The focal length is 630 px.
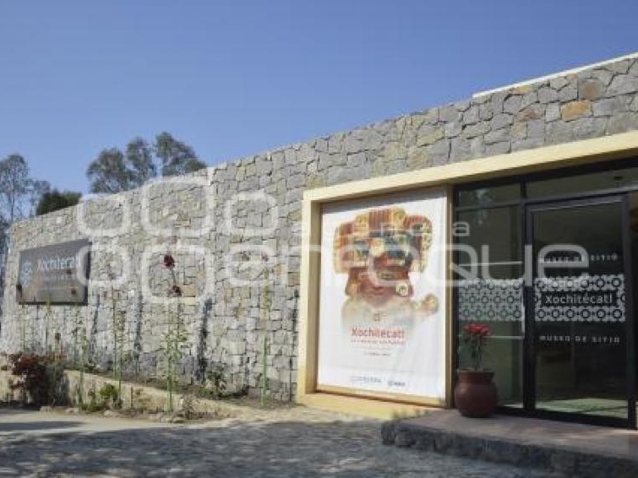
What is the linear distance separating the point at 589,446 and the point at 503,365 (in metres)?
2.03

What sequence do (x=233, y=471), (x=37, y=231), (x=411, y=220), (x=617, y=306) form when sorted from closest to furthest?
(x=233, y=471), (x=617, y=306), (x=411, y=220), (x=37, y=231)

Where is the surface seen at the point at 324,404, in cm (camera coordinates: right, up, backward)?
(7, -236, -901)

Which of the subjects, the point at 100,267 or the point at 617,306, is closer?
the point at 617,306

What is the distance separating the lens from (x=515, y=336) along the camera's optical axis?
24.1 ft

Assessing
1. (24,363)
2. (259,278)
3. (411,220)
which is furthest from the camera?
(24,363)

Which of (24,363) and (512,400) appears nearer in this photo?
(512,400)

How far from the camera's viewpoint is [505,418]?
275 inches

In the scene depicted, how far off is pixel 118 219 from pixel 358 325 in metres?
7.35

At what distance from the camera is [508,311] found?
7478 mm

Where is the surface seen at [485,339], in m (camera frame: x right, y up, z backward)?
(1.99, -1.21, -7.57)

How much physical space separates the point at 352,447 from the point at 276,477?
4.80ft

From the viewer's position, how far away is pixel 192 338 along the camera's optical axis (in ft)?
37.8

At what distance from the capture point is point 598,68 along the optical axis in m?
6.88

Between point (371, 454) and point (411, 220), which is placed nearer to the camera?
point (371, 454)

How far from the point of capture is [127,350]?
13148mm

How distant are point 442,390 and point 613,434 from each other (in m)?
2.20

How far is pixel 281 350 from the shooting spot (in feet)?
32.3

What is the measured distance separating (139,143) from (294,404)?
2836 cm

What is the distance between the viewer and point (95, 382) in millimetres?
12567

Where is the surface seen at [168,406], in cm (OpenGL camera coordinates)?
(-246, -274, -1034)

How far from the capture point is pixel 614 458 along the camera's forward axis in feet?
16.7

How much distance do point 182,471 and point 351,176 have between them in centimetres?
508
